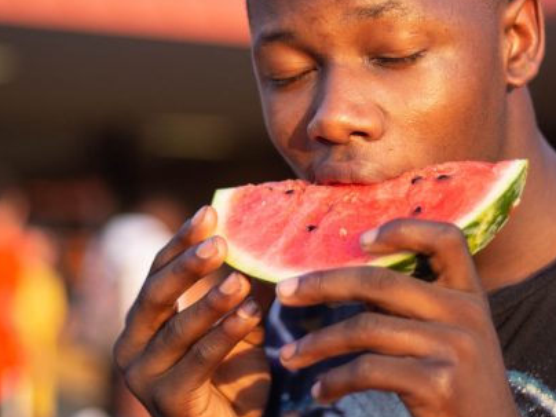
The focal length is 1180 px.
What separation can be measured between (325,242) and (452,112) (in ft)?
0.95

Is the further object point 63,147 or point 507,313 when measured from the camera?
point 63,147

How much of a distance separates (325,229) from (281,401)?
1.40 feet

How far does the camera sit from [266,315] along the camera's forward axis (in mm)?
2275

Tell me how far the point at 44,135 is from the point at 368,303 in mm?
17967

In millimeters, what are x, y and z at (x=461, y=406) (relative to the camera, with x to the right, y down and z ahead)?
(212, 229, 1363)

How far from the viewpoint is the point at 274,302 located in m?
2.27

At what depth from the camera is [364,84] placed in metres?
1.77

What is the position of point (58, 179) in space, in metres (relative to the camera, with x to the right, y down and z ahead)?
(-4.52, -0.61, 24.62)

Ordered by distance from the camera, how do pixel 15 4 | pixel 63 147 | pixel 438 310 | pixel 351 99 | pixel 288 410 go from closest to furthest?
pixel 438 310, pixel 351 99, pixel 288 410, pixel 15 4, pixel 63 147

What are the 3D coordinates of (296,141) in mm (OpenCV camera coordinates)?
(30, -108, 1885)

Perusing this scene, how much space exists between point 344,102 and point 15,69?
1124cm

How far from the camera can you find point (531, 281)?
1.89 m

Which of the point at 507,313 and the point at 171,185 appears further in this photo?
the point at 171,185

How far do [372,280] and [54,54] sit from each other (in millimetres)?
10495

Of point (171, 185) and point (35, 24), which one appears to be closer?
point (35, 24)

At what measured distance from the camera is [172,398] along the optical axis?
1.70 metres

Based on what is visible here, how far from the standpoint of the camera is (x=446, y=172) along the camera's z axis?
175cm

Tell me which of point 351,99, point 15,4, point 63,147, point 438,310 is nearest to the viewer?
point 438,310

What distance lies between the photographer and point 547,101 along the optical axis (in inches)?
564

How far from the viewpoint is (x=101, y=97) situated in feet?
47.6

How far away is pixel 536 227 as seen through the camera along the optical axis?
1.95 metres

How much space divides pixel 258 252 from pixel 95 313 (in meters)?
8.33
